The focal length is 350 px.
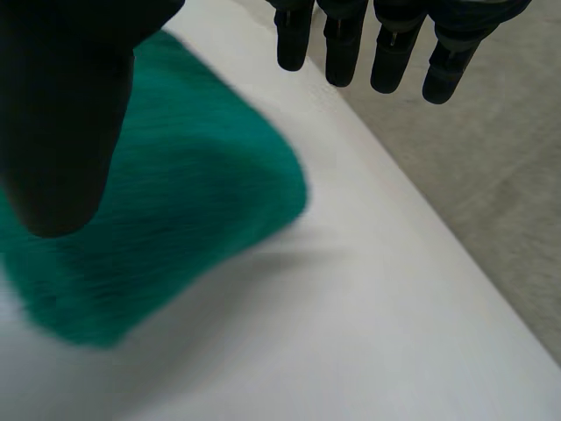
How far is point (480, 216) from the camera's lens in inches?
22.89

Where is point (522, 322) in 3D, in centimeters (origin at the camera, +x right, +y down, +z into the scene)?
(38.2, 17.9, 53.2)

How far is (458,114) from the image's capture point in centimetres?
61.1

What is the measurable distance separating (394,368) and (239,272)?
139 mm

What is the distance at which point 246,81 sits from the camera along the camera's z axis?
45.8 cm

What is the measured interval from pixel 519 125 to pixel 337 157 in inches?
12.48

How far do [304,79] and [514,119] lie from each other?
36.4 cm

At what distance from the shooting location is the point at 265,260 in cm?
24.9

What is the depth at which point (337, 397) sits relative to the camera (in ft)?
0.678

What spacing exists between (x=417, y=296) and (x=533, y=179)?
341 mm

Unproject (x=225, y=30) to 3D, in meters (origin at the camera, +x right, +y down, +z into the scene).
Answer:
(-0.083, -0.286, 0.553)

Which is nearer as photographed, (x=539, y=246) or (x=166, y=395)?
(x=166, y=395)

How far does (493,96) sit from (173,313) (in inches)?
24.48

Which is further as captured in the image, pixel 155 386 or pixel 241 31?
pixel 241 31

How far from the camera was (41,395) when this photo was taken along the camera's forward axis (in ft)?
0.437

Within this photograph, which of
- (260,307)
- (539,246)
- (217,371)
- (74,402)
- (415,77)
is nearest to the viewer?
(74,402)

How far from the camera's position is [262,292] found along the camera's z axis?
22.9cm

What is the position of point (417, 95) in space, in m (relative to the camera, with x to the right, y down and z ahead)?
(0.270, -0.217, 0.663)

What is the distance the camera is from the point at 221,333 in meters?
0.191

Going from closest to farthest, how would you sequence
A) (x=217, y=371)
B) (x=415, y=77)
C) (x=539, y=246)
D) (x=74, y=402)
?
(x=74, y=402) → (x=217, y=371) → (x=539, y=246) → (x=415, y=77)

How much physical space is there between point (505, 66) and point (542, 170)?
0.600 ft

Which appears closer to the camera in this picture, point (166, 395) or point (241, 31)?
point (166, 395)

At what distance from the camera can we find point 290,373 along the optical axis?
0.653 feet
